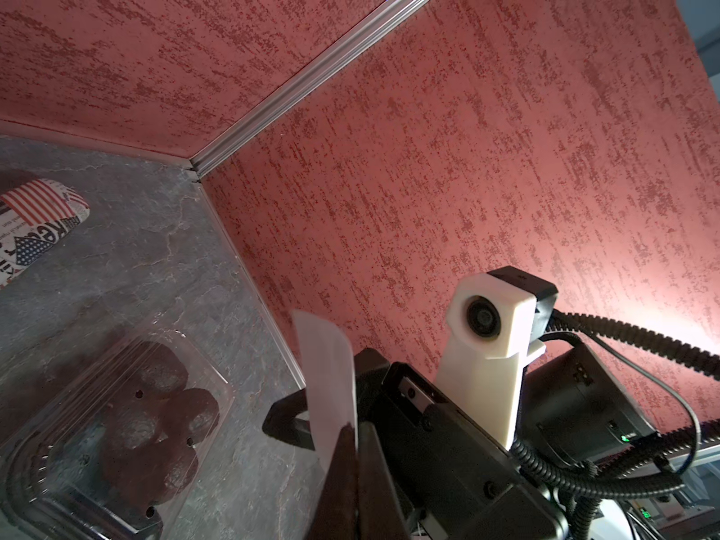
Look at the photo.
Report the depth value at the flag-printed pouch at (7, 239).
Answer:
0.292 m
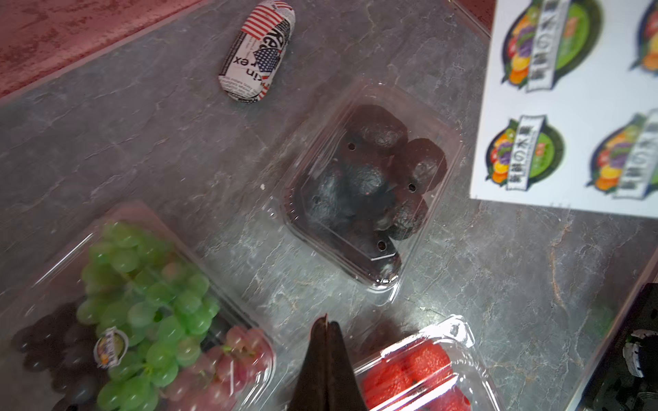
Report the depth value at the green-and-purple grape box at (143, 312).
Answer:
0.178 m
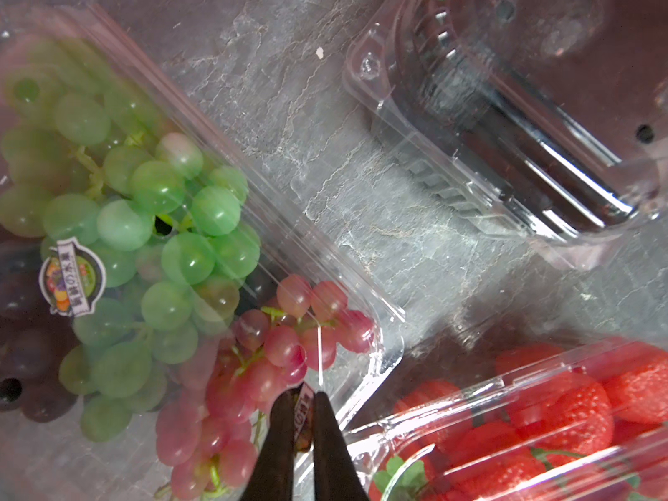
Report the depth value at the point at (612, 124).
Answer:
0.124 m
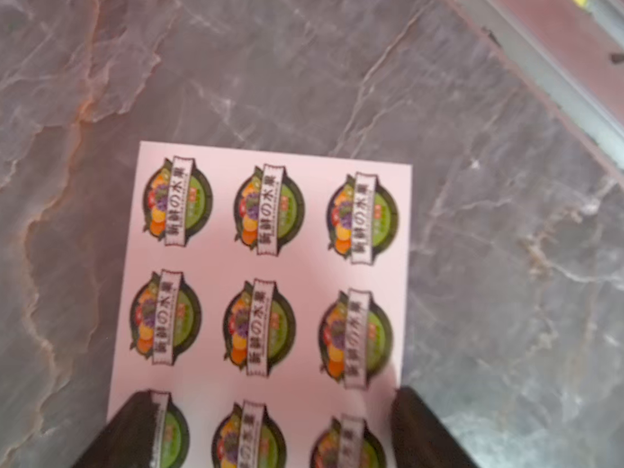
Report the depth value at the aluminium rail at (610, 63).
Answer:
0.125 m
